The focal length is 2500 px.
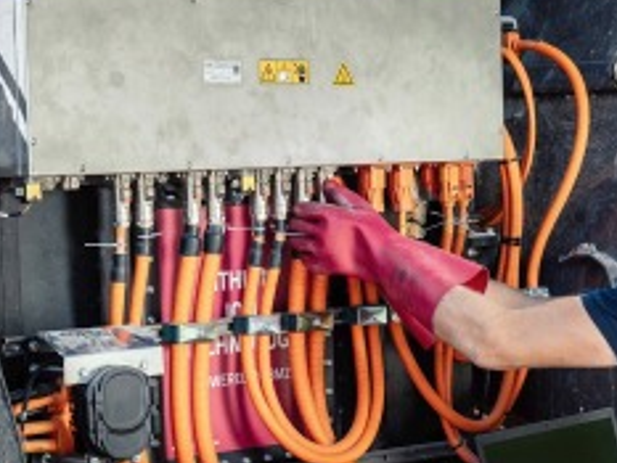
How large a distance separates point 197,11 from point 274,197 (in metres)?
0.45

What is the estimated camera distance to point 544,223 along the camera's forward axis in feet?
16.7

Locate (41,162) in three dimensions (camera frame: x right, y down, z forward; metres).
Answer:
(-0.43, -0.11, 4.12)

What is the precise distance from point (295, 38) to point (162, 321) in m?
0.56

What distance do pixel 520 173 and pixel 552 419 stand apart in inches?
20.0

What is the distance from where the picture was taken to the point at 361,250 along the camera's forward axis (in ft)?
15.2

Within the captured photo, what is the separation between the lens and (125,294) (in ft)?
14.6

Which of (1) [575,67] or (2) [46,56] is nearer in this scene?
(2) [46,56]

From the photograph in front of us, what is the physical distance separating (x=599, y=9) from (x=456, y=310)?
3.20 feet

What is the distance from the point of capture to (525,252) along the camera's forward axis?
16.8ft

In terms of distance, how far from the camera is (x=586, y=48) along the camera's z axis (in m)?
5.20

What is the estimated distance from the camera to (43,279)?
4448 millimetres

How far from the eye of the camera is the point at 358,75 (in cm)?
459

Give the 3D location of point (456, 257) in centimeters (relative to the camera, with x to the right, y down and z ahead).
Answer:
(27, 5, 462)

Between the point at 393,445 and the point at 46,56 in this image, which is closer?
the point at 46,56

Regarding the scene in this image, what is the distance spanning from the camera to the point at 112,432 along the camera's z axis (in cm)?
432

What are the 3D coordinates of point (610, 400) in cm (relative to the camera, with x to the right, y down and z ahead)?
(61, 34, 506)

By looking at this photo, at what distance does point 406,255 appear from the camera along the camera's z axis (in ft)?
15.1

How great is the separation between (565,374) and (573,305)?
61 cm

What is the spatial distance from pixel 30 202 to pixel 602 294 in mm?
1022
